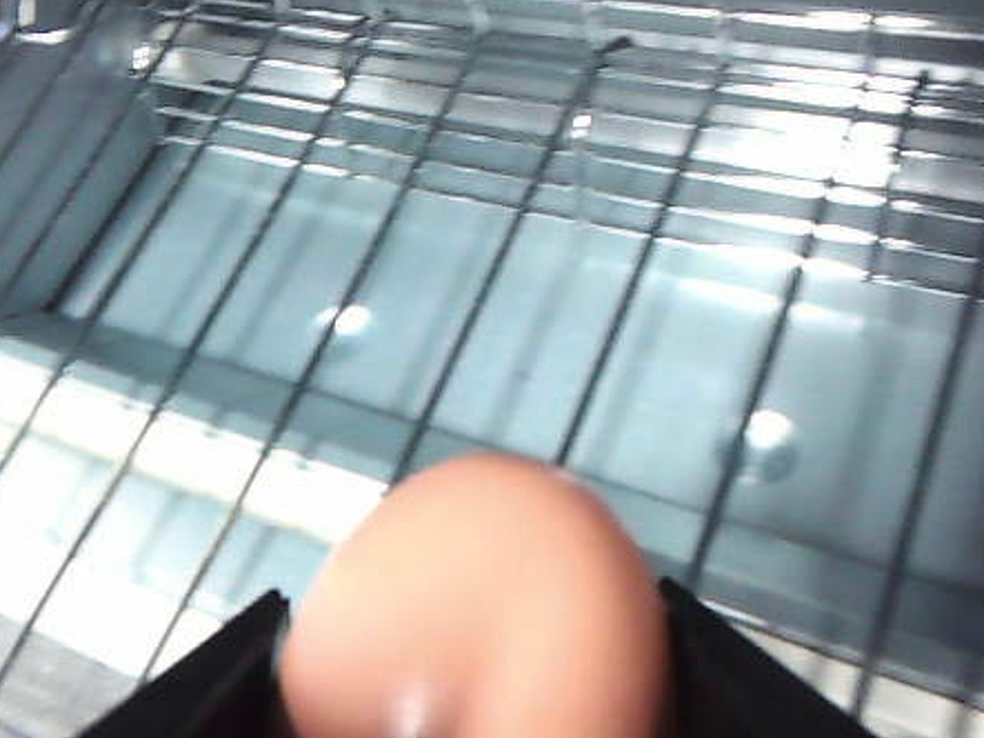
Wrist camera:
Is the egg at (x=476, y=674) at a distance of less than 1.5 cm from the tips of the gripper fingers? no
